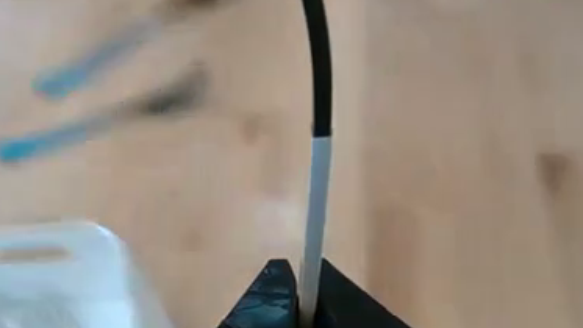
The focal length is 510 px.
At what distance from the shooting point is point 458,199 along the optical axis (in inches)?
11.17

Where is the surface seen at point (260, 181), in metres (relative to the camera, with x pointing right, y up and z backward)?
(-0.020, -0.011, -0.310)

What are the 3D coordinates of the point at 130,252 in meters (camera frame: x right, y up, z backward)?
(-0.098, -0.054, -0.297)

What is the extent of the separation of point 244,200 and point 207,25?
163 millimetres

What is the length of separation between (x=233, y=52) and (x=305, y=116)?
0.084 metres

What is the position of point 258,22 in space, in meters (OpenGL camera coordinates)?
(-0.026, 0.105, -0.387)

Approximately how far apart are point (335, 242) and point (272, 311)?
20.5cm

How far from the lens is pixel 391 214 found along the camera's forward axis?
0.285m

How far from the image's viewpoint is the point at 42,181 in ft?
1.109

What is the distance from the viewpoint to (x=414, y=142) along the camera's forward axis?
1.010 ft

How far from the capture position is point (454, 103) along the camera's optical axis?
319 millimetres

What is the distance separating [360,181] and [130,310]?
0.491ft

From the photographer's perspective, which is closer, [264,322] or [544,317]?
[264,322]

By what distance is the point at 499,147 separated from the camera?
298 millimetres

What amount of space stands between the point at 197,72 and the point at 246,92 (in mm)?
45

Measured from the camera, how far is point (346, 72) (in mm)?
346

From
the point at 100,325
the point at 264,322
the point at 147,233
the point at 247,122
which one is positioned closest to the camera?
the point at 264,322

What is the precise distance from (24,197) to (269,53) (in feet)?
0.653

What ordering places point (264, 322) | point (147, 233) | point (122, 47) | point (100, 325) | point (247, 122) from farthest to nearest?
point (122, 47) → point (247, 122) → point (147, 233) → point (100, 325) → point (264, 322)

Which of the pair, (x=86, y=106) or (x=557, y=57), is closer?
(x=557, y=57)

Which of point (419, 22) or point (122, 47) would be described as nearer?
point (419, 22)

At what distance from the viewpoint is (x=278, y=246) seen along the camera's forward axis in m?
0.284

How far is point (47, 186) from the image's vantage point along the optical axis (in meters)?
0.335
